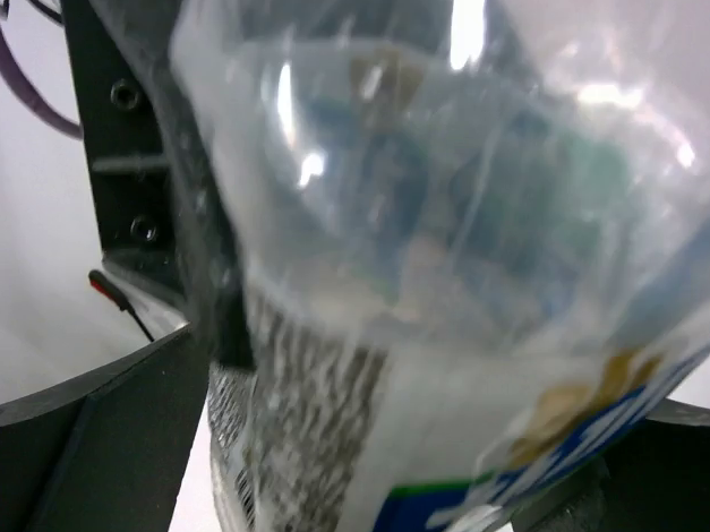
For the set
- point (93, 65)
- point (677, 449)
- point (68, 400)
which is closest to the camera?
point (677, 449)

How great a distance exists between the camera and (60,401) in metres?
0.082

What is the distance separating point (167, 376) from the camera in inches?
4.48

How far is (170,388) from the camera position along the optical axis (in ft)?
0.378

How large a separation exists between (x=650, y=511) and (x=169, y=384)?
0.104 m

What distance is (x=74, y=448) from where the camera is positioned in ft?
0.252

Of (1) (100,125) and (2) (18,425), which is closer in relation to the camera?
(2) (18,425)

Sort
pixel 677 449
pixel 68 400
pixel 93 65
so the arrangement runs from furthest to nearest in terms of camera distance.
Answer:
pixel 93 65
pixel 68 400
pixel 677 449

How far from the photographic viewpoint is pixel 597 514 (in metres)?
0.074

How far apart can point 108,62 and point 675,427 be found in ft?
0.430

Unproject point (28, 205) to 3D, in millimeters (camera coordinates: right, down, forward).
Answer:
(-516, -96, 703)

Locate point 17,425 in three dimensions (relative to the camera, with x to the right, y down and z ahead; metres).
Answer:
(-0.052, 0.024, 0.068)

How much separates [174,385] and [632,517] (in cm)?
10.4

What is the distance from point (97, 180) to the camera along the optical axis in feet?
0.357

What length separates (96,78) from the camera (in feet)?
0.345

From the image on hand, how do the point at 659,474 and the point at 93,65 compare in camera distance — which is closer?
the point at 659,474

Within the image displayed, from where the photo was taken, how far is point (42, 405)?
80 mm

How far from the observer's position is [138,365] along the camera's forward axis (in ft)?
0.338

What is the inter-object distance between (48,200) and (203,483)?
1.712 feet

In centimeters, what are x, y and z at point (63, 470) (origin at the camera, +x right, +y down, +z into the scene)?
(-4.9, 3.4, 7.4)

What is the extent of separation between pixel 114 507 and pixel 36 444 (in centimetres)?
3.0

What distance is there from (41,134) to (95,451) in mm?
758

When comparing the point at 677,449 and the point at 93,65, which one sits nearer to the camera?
the point at 677,449
